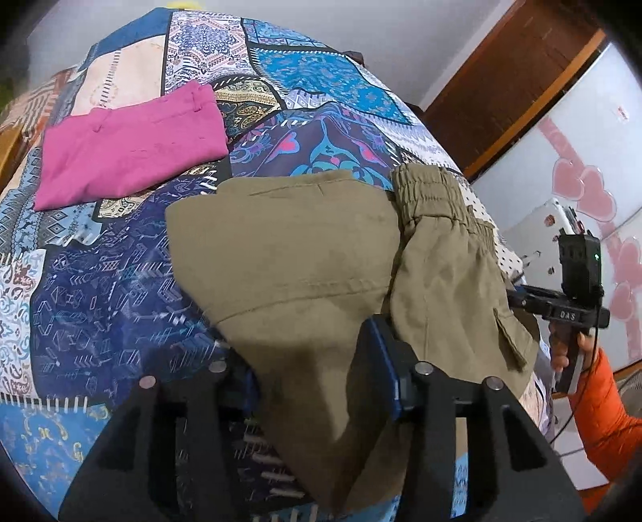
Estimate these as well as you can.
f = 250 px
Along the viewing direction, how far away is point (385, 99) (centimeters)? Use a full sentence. Point (385, 99) appears at a camera distance of 39.5 cm.
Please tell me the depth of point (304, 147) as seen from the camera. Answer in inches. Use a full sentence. The estimated depth of point (304, 147) from the camera is 7.3 in.
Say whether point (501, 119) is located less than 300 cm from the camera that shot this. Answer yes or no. yes
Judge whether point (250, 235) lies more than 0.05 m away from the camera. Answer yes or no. yes
